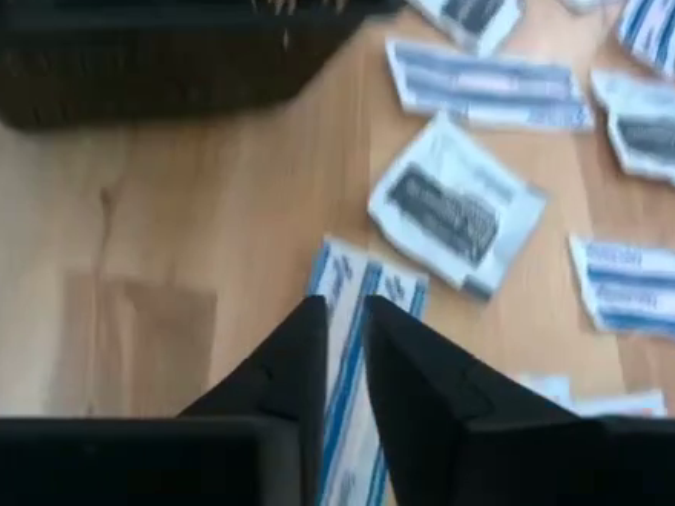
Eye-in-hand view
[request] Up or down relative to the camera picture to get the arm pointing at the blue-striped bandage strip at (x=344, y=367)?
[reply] Down.
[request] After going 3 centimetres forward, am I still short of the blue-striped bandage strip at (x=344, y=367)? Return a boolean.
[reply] False
